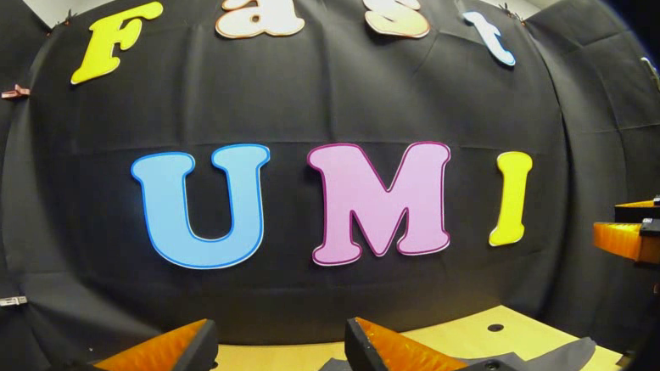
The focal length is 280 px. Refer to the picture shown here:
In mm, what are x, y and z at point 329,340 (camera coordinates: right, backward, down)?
(19, -674, 505)

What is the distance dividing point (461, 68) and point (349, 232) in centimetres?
61.5

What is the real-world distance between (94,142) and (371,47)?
78.6 centimetres

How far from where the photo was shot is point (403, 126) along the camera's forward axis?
639mm

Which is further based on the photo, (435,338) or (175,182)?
(435,338)

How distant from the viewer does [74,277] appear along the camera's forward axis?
47.9 centimetres

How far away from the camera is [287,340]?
0.656m

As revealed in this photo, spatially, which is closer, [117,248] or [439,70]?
[117,248]

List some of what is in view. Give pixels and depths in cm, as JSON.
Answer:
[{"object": "tabletop", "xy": [266, 365], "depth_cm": 55.4}]

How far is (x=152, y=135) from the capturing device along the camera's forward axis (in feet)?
1.777

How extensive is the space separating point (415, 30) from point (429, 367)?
33.40 inches

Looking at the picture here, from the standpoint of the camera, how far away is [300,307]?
0.634m

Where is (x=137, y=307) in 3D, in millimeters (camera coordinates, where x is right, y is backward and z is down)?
(-529, -551, 394)

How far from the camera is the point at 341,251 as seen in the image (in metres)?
0.624

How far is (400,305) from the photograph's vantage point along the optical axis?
67.8cm

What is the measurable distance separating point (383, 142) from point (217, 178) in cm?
39.6

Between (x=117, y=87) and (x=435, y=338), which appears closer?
(x=117, y=87)

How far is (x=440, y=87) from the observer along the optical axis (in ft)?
2.134
